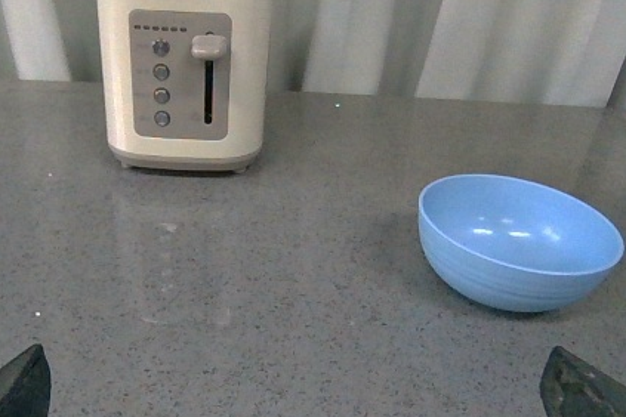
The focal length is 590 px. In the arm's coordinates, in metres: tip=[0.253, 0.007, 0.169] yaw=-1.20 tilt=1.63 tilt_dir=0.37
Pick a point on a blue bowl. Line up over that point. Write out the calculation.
Blue bowl: at (520, 240)
Spot straight below the gripper: below the picture
Gap right in the picture ≈ 0.215 m
Gap up in the picture ≈ 0.325 m
Picture right, in the arm's axes = (cos(yaw), sin(yaw)) = (cos(-1.20), sin(-1.20)) = (0.362, -0.932)
Picture up, in the arm's axes = (-sin(yaw), cos(yaw)) = (0.932, 0.362)
Move = gap right * picture right + gap up * picture up = 0.215 * (0.362, -0.932) + 0.325 * (0.932, 0.362) = (0.381, -0.083) m
Target = tip + move = (0.253, 0.007) + (0.381, -0.083) = (0.634, -0.076) m
Length of the move = sqrt(0.381^2 + (-0.083)^2) = 0.390 m
Already lined up (within 0.02 m)? 0.390 >= 0.02, so no
